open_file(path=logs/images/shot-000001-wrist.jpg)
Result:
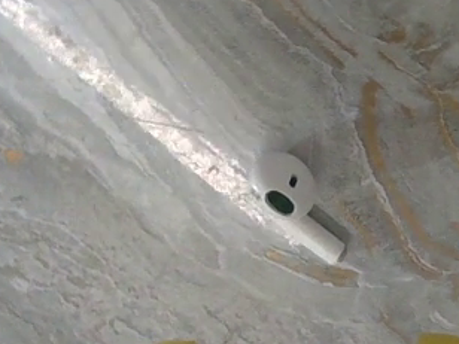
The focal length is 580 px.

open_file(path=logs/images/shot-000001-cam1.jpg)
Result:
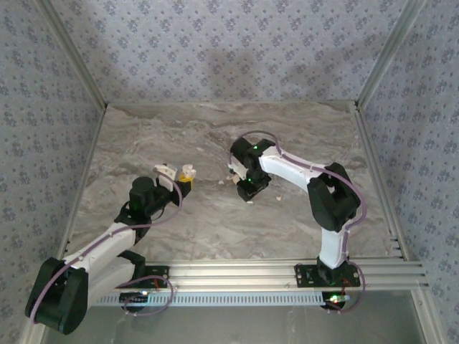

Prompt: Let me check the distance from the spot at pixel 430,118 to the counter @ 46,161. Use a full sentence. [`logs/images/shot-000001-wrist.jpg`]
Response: The Euclidean distance from the spot at pixel 430,118 to the counter @ 46,161 measures 9.0 cm.

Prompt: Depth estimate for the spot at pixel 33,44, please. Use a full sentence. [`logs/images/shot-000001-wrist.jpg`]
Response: The distance between the lens and the spot at pixel 33,44 is 13.2 cm.

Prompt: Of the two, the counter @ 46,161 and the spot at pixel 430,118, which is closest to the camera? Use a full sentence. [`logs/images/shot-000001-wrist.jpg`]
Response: Of the counter @ 46,161 and the spot at pixel 430,118, the shallower in depth is the spot at pixel 430,118.

